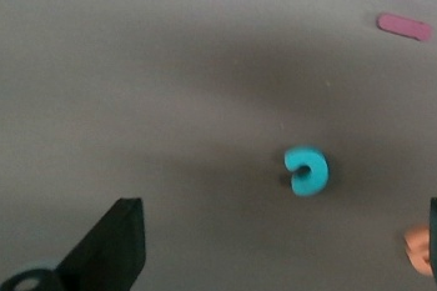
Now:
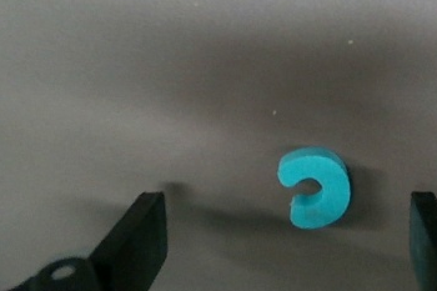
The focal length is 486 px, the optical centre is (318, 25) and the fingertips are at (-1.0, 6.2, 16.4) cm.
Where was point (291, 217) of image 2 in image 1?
[292, 188]
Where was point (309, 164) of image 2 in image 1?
[304, 157]
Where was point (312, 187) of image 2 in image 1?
[305, 170]
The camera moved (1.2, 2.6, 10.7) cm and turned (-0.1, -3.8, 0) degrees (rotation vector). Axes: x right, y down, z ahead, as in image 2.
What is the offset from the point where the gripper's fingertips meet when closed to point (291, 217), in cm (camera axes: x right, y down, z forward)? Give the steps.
In image 1: (292, 188)
Lens distortion: small
Without the rotation = (292, 188) rotated by (0.1, 3.8, 0) degrees = (324, 187)
Shift in x = 324 - 291 = 33 px
Pixels from centre = 324 - 318 = 6 px
Depth = (focal length × move right - pixels from centre × move ahead) / shift = (486 × 1.2 - 6 × 10.7) / 33 = (583.2 - 64.2) / 33 = 519 / 33 = 15.7 cm
Right of the camera = (x - centre x) × depth / focal length = (291 - 318) × 15.7 / 486 = -0.9 cm
Down from the camera = (y - centre y) × depth / focal length = (217 - 25) × 15.7 / 486 = 6.2 cm
Offset = (right, down, depth) - fingertips = (-0.9, 6.2, 15.7) - (-1.0, 6.2, 16.4) = (0.1, 0.0, -0.7) cm
Would closing now pinch that exact spot? yes
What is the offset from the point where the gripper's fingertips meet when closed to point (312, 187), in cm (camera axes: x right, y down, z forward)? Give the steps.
In image 1: (305, 170)
Lens distortion: small
Without the rotation = (305, 170) rotated by (0.1, 3.8, 0) degrees = (337, 169)
Shift in x = 337 - 312 = 25 px
Pixels from centre = 337 - 318 = 19 px
Depth = (focal length × move right - pixels from centre × move ahead) / shift = (486 × 1.2 - 19 × 10.7) / 25 = (583.2 - 203.3) / 25 = 379.9 / 25 = 15.2 cm
Right of the camera = (x - centre x) × depth / focal length = (312 - 318) × 15.2 / 486 = -0.2 cm
Down from the camera = (y - centre y) × depth / focal length = (187 - 25) × 15.2 / 486 = 5.1 cm
Offset = (right, down, depth) - fingertips = (-0.2, 5.1, 15.2) - (-1.0, 6.2, 16.4) = (0.8, -1.1, -1.2) cm
Would closing now pinch that exact spot? maybe
